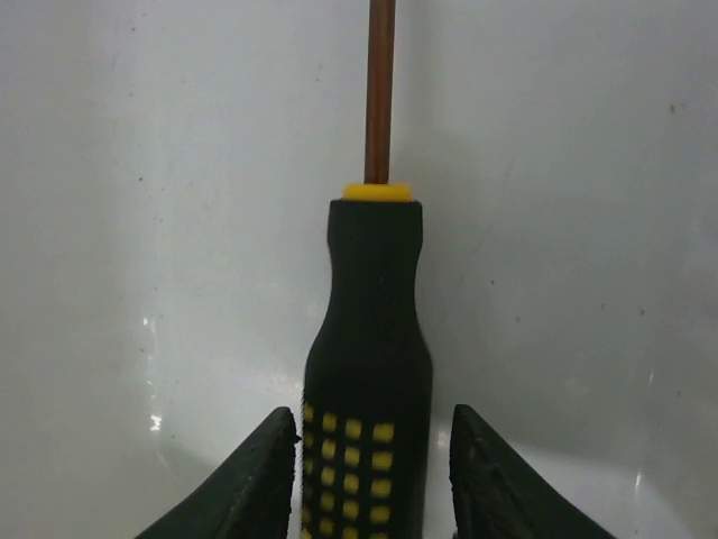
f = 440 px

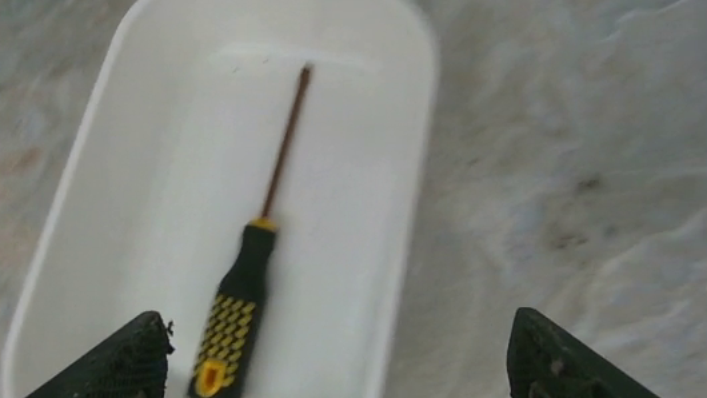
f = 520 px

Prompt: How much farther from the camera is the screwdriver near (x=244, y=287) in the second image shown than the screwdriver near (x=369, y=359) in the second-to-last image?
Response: 6.8 inches.

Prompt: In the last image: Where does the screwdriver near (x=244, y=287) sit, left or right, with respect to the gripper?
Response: Left.

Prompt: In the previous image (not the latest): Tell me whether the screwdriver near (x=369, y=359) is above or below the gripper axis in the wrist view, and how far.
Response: Up: 0.8 inches.

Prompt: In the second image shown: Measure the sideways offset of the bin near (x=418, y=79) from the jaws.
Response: Right: 1.5 inches.

